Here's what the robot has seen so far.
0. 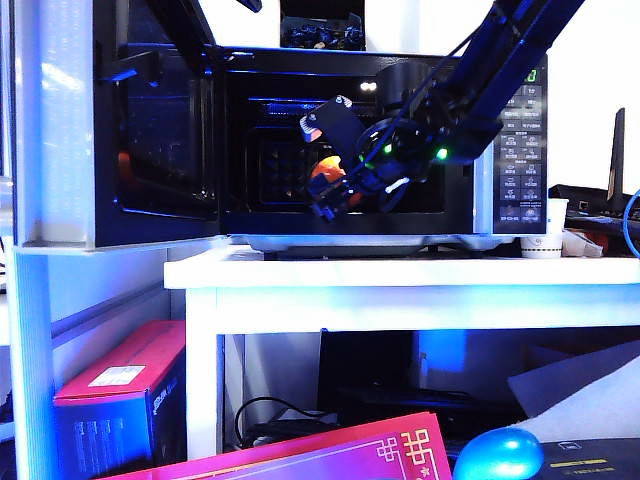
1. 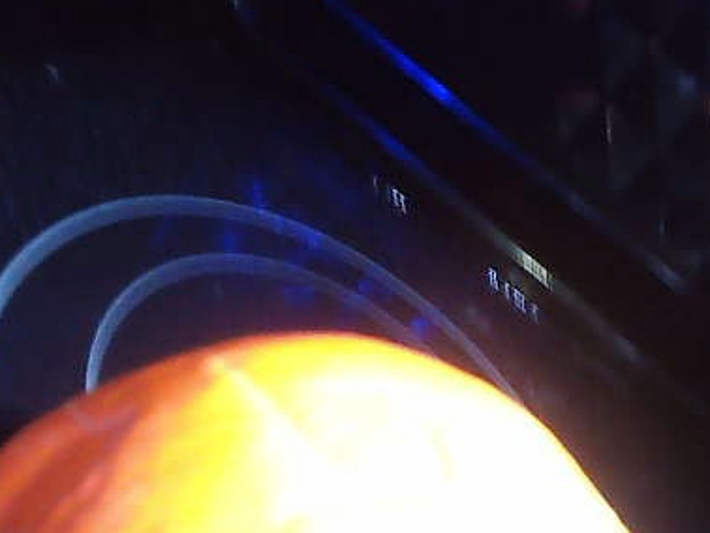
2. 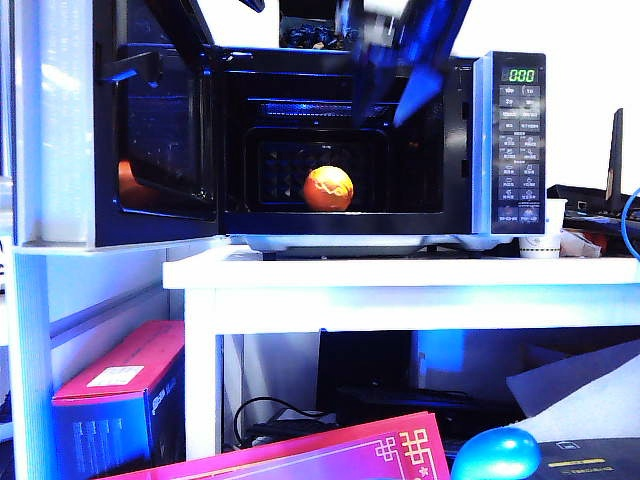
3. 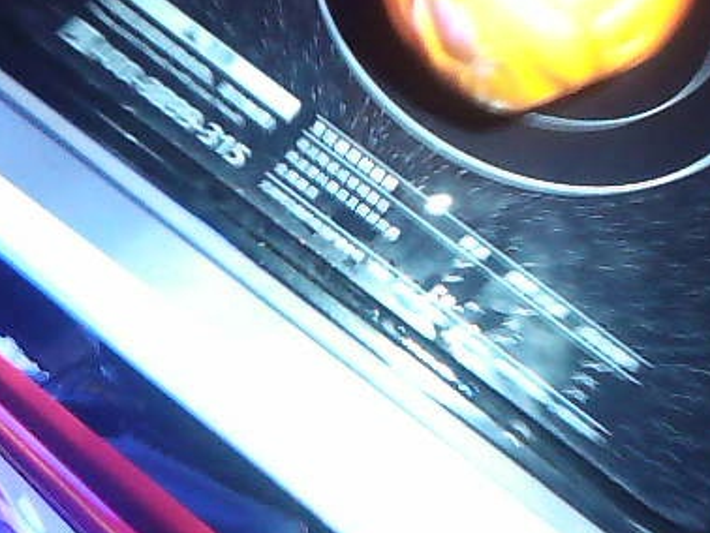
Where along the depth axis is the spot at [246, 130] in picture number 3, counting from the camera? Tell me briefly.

Around 9.3 inches.

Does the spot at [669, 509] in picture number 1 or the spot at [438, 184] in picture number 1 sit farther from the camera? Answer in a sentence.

The spot at [438, 184] in picture number 1, it's more distant.

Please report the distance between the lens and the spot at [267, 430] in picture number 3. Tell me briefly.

Depth: 10.7 inches.

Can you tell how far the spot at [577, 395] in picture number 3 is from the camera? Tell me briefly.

Maybe 9.2 inches.

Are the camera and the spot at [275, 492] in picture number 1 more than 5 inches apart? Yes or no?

No.

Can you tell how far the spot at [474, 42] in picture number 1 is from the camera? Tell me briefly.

Looks like 11.9 inches.

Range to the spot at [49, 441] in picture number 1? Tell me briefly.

3.4 inches or so.

